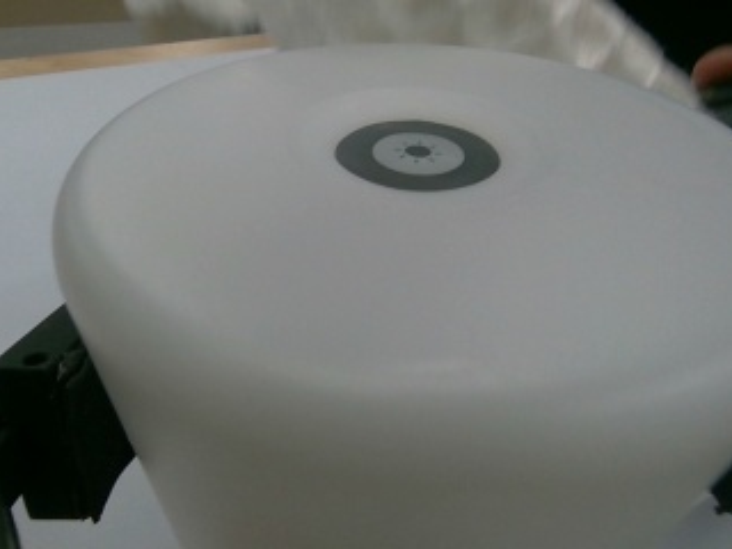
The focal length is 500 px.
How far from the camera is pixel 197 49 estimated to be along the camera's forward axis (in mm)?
463

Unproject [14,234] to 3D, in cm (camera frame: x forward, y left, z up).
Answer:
(21.0, 15.8, 1.8)

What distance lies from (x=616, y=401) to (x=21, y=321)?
0.653 feet

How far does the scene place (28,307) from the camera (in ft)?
0.598

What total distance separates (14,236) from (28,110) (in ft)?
0.435

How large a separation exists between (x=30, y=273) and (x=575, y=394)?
215 millimetres

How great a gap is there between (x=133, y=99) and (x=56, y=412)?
32.4 cm

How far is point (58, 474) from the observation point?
0.073 meters

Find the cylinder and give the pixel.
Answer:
(422, 319)

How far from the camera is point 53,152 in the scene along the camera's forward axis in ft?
0.871

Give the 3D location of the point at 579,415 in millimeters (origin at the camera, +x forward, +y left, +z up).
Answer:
(51, -21, -14)

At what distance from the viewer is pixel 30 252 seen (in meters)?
0.204

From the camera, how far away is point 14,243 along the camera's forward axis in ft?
0.677

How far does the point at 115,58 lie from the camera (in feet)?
1.338

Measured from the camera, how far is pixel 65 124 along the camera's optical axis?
291 mm
